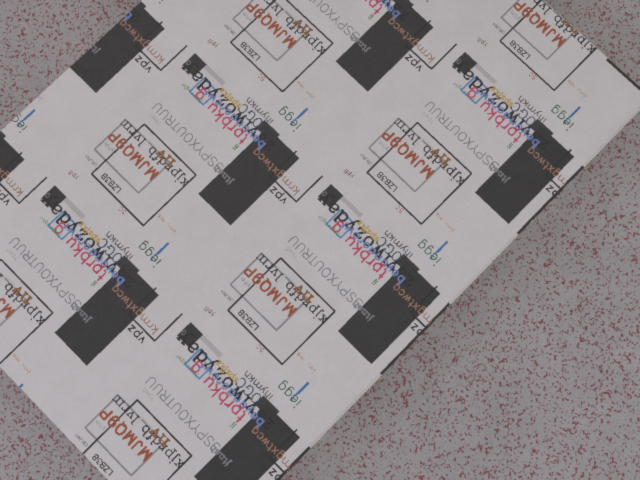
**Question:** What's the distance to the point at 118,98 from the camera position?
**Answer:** 0.394 m

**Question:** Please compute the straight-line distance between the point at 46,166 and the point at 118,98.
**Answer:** 0.035 m

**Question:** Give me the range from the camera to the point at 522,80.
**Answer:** 0.396 m

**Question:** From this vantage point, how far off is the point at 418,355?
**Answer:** 0.393 m

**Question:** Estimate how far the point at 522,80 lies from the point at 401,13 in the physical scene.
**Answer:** 0.050 m

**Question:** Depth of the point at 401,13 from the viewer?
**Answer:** 0.400 m

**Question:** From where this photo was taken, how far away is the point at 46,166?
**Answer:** 0.390 m

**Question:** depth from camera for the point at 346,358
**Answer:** 0.377 m

